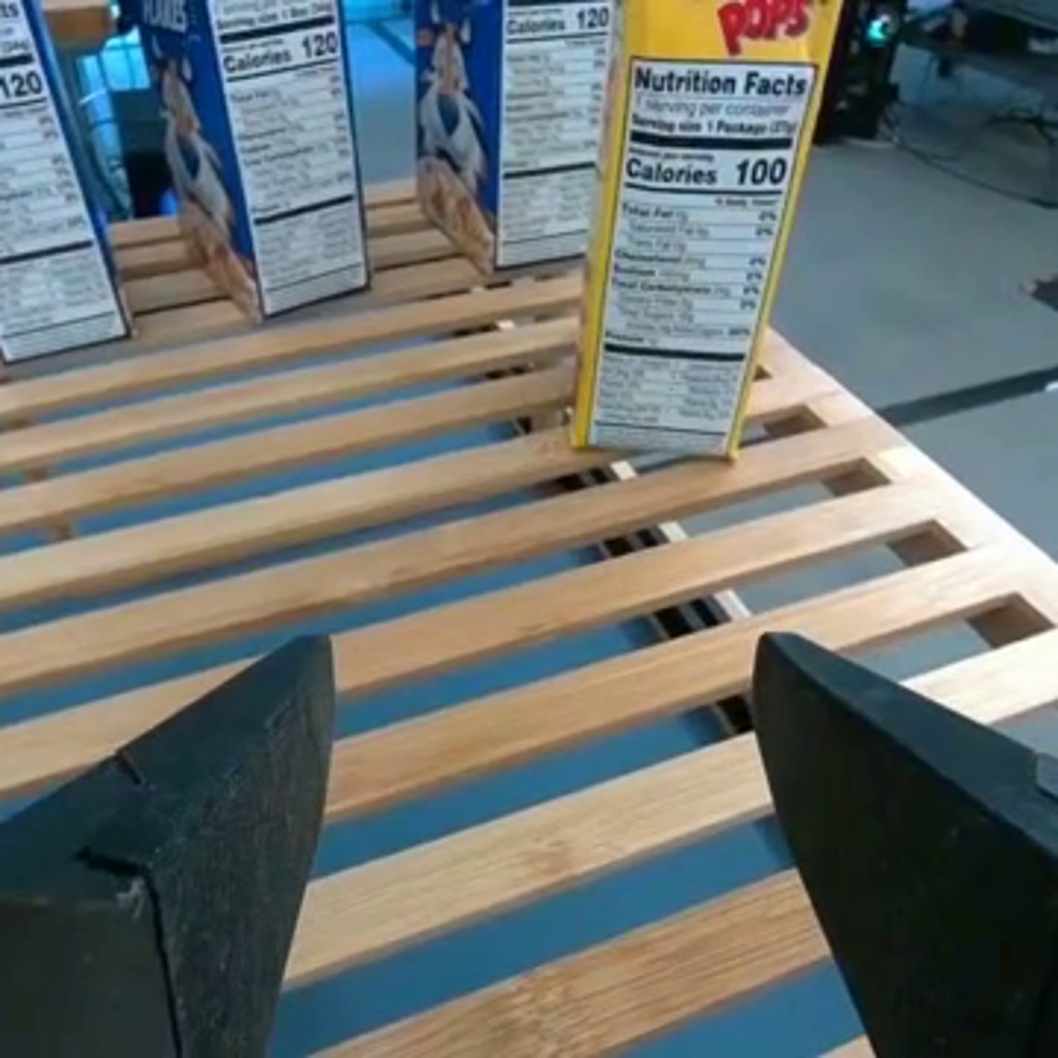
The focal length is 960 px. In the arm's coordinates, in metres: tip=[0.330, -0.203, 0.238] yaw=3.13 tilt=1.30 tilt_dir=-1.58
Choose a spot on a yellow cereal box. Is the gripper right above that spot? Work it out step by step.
Yellow cereal box: pixel (721, 63)
Spot straight below the gripper: (536, 990)
Offset right in the picture ~ 0.035 m
Offset up in the picture ~ 0.117 m
Picture right, in the arm's axes = (cos(yaw), sin(yaw)) = (cos(3.13), sin(3.13)) = (-1.000, 0.012)
Picture up, in the arm's axes = (-sin(yaw), cos(yaw)) = (-0.012, -1.000)
Move = offset right * picture right + offset up * picture up = 0.035 * (-1.000, 0.012) + 0.117 * (-0.012, -1.000) = (-0.036, -0.117) m
Target = tip + move = (0.330, -0.203) + (-0.036, -0.117) = (0.294, -0.320) m
Length of the move = sqrt((-0.036)**2 + (-0.117)**2) = 0.122 m
Lined up (within 0.02 m)? 0.122 >= 0.02, so no
